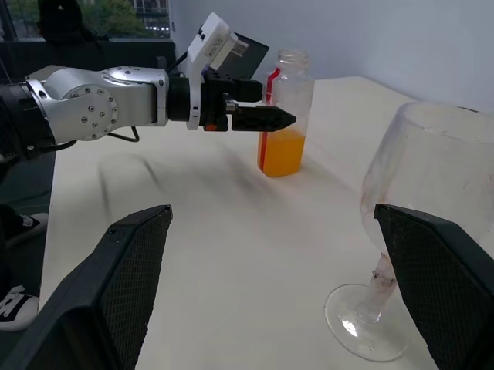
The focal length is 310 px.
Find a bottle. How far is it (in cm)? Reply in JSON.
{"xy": [289, 89], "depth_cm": 34.7}
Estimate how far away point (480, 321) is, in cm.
5.9
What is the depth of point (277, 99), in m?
0.353
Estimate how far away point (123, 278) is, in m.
0.066
